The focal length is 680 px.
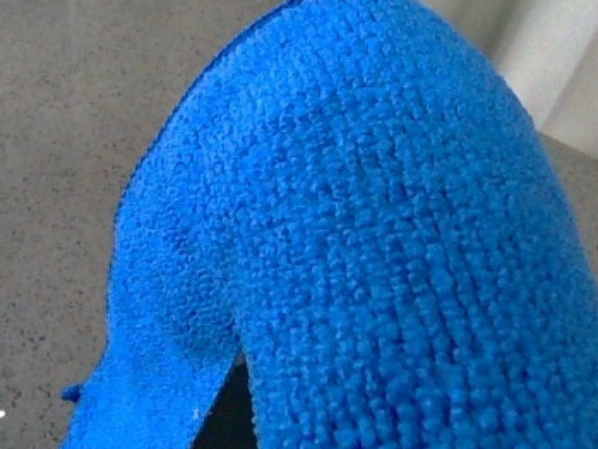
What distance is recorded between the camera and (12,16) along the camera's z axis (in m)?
0.503

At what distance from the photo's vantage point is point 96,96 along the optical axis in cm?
46.2

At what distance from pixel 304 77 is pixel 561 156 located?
473 millimetres

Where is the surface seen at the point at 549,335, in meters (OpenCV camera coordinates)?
(0.022, 0.010, 0.065)

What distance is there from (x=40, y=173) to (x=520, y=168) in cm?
38.3

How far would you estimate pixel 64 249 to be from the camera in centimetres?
37.7

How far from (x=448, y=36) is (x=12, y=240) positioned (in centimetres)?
34.1

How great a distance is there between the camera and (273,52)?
0.270ft

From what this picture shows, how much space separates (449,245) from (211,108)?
0.036m

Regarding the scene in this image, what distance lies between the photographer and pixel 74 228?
1.269 ft

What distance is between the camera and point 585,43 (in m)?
0.465

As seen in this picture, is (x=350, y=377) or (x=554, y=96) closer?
(x=350, y=377)

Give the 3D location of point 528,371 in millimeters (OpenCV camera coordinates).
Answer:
(20, 13, 63)

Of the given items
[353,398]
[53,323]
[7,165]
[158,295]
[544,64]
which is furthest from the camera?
[544,64]

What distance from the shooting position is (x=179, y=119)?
0.308ft

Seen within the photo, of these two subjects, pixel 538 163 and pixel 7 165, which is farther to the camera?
pixel 7 165

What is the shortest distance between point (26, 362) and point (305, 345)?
0.303 metres

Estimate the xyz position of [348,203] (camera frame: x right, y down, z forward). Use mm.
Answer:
(5, -2, 68)

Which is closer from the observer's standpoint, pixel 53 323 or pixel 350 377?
pixel 350 377

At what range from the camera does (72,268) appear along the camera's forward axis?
1.212 feet

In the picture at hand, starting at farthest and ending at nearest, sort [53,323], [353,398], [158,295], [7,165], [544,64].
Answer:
1. [544,64]
2. [7,165]
3. [53,323]
4. [158,295]
5. [353,398]

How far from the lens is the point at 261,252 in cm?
7.1

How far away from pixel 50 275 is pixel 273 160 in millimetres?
322
